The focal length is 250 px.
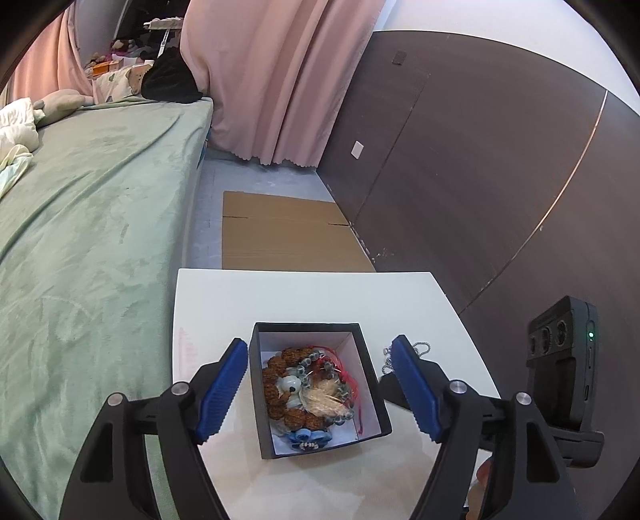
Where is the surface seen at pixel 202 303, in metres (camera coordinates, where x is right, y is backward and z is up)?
(-0.134, -0.257, -0.035)

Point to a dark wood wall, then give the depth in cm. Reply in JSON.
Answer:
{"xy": [500, 180], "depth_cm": 56.8}

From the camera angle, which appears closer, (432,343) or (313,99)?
(432,343)

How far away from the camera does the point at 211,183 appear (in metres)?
1.233

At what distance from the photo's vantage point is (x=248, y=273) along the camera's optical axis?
12.29 inches

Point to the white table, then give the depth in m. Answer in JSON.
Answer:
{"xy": [304, 296], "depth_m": 0.319}

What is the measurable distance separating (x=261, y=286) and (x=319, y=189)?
1395mm

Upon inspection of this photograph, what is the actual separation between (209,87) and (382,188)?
3.644 ft

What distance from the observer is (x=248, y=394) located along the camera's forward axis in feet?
0.685

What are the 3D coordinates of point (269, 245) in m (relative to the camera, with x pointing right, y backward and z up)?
(-0.218, -1.040, 0.121)

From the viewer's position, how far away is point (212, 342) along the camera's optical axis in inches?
9.08

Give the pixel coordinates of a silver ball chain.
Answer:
[419, 351]

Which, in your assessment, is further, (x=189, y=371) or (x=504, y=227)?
(x=504, y=227)

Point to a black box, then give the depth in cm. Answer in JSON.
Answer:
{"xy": [382, 403], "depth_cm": 19.3}

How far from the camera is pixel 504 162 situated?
543 millimetres

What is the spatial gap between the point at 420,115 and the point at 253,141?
102.4cm

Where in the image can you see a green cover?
(91, 240)

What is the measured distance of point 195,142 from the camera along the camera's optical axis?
1.949 feet

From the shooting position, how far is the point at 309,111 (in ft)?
4.265

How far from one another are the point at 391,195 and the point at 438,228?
314mm

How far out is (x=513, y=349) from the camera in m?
0.535

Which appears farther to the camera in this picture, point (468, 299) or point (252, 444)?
point (468, 299)
